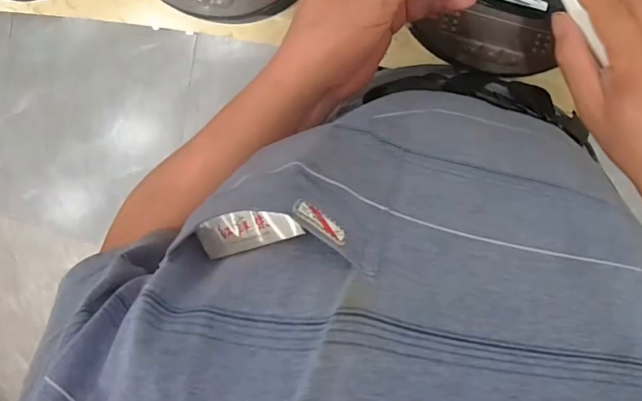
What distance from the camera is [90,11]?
582 mm

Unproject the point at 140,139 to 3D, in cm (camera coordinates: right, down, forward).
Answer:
(-58.8, -18.8, 149.7)

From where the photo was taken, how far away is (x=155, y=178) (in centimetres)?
36.2

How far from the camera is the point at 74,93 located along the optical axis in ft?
4.772

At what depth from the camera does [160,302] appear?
20.6cm

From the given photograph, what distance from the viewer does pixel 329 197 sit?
0.217 meters

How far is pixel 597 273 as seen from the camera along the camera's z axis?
0.208 metres

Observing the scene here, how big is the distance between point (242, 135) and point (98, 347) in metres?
0.169

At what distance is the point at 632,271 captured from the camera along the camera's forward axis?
0.210 metres

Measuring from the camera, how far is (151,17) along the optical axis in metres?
0.576

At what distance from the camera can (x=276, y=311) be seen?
0.202 meters

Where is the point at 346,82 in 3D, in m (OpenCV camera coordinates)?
(0.016, -0.080, 0.326)

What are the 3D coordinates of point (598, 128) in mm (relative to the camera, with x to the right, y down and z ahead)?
(179, -47, 278)
